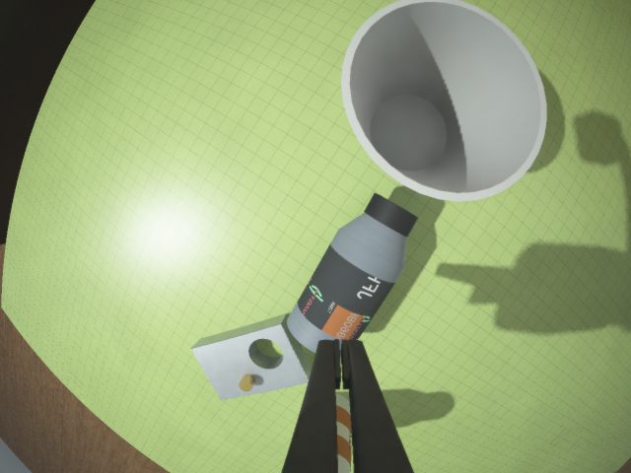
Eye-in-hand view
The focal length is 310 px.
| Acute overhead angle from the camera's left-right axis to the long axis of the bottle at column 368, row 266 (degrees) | 62° |
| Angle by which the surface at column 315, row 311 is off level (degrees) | 30° |
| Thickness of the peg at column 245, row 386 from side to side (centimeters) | 1cm |
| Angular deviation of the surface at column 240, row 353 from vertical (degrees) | 90° |
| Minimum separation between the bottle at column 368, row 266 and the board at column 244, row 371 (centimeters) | 1cm |
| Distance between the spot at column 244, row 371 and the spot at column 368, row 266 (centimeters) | 13cm |
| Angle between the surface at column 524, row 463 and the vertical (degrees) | 90° |
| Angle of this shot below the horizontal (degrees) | 79° |
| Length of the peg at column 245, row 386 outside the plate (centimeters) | 1cm |
